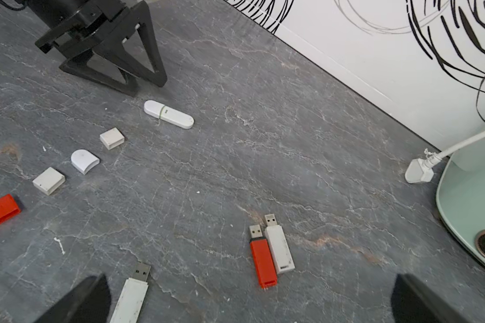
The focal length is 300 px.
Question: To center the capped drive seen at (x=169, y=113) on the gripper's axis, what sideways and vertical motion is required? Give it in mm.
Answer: The in-plane displacement from the gripper axis to the capped drive seen at (x=169, y=113) amounts to 101 mm left and 62 mm down.

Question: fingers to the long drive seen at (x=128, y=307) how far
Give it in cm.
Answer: The long drive seen at (x=128, y=307) is 17.5 cm away.

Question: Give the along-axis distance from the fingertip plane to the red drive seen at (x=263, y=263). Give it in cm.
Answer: 13.0 cm more.

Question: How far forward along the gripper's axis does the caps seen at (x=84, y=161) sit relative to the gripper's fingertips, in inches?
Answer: About 6.7 in.

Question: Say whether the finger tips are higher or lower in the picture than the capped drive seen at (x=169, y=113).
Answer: The finger tips are lower in the picture.

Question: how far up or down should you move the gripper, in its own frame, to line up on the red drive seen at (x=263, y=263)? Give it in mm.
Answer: In the gripper's own frame, the vertical correction needed to align with the red drive seen at (x=263, y=263) is 148 mm down.

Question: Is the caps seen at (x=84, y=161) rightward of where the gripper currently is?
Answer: nope

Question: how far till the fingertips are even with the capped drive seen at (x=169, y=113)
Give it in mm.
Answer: About 253 mm along the axis.

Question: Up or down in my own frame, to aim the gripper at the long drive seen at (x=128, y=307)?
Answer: In the gripper's own frame, pointing straight at the long drive seen at (x=128, y=307) requires the gripper to move down.

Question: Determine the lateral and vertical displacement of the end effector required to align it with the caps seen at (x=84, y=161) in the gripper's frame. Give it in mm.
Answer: To line the gripper up with the caps seen at (x=84, y=161) in its own frame, it should move 159 mm left and 69 mm down.

